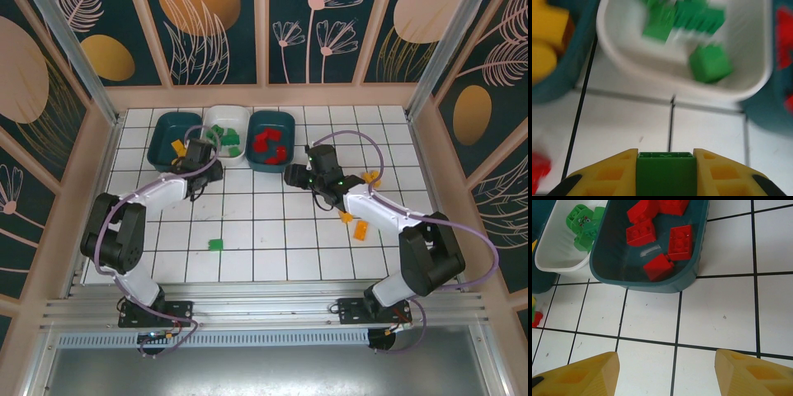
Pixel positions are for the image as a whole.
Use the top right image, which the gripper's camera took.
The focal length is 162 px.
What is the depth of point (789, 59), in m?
0.219
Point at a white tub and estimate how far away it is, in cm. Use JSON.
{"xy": [659, 59], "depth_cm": 20.0}
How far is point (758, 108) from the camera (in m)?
0.173
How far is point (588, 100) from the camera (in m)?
0.171
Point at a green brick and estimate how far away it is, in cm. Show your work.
Pixel: (666, 177)
Opposite edges: (636, 173), (696, 173)
Apparent span = 696 − 636 = 60 px
Physical span ≈ 2.5 cm
Distance = focal length × physical span ÷ apparent span = 162 × 2.5 ÷ 60 = 6.8 cm
